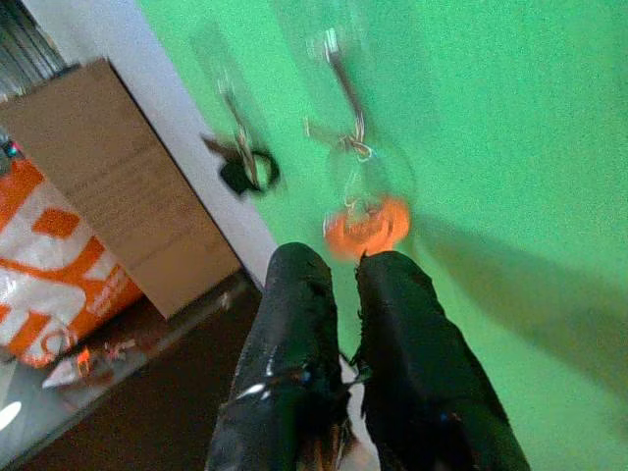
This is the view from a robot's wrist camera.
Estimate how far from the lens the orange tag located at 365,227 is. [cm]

12.4 cm.

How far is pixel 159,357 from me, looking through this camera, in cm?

63.0 cm.

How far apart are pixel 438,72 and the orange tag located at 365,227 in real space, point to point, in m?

0.055 m.

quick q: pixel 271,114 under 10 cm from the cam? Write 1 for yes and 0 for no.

0

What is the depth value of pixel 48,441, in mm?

610 mm.

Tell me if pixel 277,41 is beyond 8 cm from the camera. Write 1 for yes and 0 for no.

1

